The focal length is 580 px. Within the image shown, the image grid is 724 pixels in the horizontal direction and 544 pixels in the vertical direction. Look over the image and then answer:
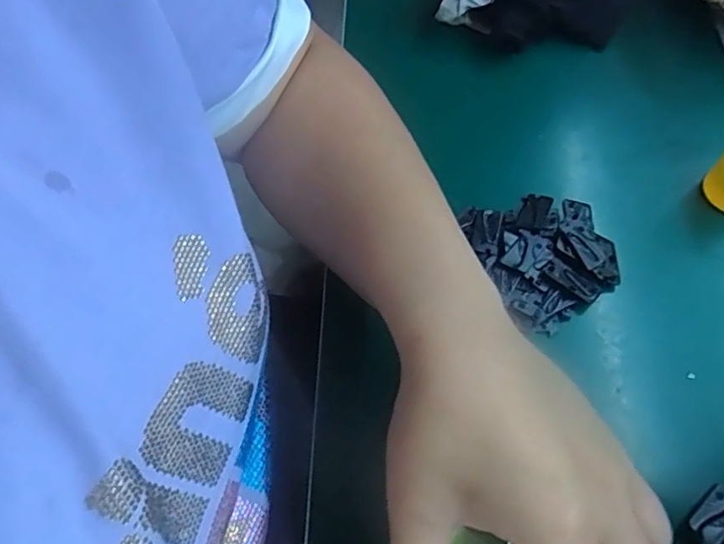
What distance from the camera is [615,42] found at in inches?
16.90

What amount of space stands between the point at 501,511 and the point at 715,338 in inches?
8.91

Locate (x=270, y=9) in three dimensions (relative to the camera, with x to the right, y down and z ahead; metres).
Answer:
(-0.045, -0.131, 0.277)

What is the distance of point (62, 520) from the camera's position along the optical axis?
0.18 meters

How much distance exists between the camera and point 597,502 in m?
0.22

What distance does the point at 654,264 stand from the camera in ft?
1.31

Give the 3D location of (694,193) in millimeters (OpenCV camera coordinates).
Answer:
(225, -54, 385)

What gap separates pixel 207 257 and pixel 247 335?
0.04m

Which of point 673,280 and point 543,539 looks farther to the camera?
point 673,280

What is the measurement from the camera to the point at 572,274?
34.4 cm

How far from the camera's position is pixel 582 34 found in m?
0.43

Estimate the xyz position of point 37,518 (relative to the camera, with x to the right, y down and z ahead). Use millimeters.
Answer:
(-94, 70, 175)

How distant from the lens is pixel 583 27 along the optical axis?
0.43 m

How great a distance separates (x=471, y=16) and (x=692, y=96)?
0.17 m

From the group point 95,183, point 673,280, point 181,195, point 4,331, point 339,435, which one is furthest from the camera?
point 673,280

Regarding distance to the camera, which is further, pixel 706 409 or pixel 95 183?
pixel 706 409

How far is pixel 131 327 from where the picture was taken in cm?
19.9

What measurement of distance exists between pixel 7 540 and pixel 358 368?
7.70 inches

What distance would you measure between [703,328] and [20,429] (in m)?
0.37

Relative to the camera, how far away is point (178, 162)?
8.22 inches

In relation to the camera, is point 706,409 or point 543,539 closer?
point 543,539

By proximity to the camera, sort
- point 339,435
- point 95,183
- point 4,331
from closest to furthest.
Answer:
1. point 4,331
2. point 95,183
3. point 339,435

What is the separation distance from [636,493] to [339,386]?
0.16 m
